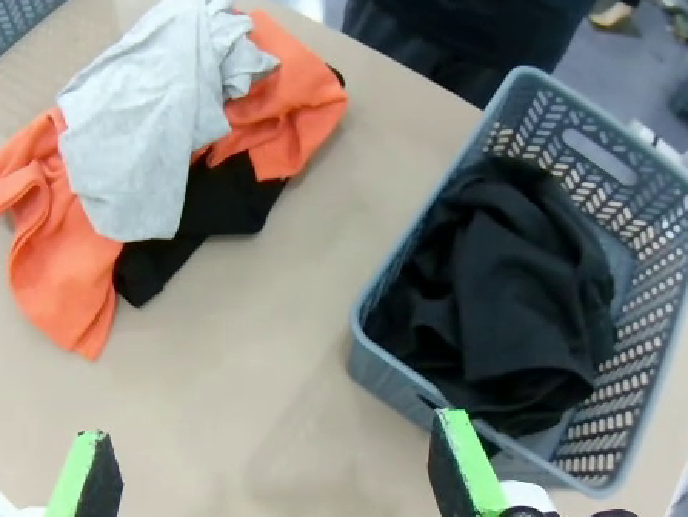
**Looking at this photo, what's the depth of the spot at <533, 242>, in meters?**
approx. 0.363 meters

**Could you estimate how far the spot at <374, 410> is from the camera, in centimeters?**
approx. 45.4 centimeters

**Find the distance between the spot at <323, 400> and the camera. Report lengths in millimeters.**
approx. 453 millimeters

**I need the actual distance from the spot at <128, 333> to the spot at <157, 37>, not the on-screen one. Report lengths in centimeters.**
approx. 26.0 centimeters

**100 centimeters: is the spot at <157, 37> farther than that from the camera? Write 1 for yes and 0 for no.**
0

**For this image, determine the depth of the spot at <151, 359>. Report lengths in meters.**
approx. 0.449 meters

